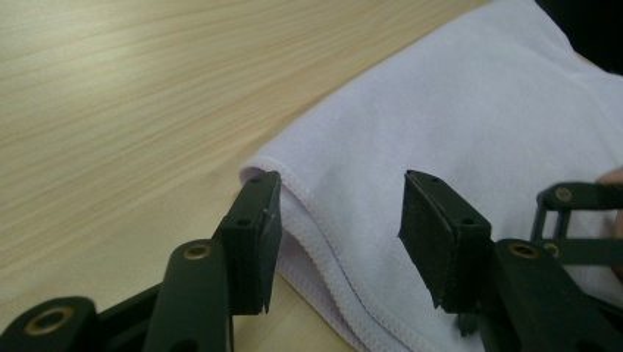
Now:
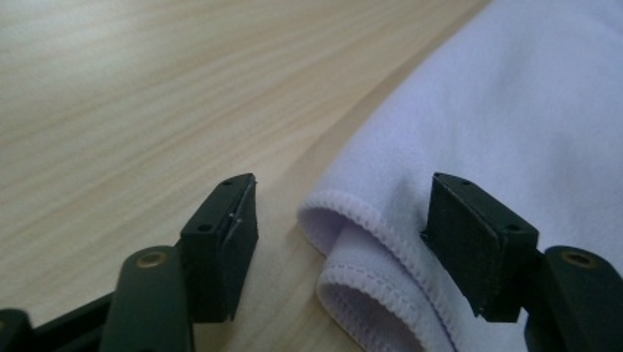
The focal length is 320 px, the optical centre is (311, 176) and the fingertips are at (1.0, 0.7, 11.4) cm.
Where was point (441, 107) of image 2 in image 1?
[365, 107]
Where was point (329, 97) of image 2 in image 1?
[285, 107]
